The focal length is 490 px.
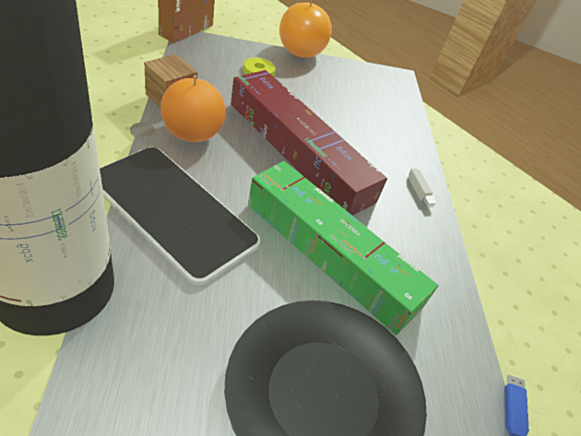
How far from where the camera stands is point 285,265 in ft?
1.444

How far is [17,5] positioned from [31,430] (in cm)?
25.2

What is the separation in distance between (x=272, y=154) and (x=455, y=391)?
0.299 meters

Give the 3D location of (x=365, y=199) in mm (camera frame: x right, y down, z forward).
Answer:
(75, -18, 492)

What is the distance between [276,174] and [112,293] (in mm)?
178

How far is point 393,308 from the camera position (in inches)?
15.64

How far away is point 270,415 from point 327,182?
0.238 m

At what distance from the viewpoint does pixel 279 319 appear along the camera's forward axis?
15.20 inches

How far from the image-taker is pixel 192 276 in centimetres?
40.4

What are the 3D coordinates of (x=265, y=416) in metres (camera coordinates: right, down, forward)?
(-0.018, 0.137, 0.337)

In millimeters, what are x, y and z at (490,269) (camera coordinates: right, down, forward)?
(199, 51, 487)

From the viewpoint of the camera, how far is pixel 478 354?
413 mm

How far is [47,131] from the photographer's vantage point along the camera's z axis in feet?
0.800

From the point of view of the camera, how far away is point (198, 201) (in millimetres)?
463

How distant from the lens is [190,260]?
41.5cm

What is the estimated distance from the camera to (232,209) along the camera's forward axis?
47.5 centimetres

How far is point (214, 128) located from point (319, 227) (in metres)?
0.163

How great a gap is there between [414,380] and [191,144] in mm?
324
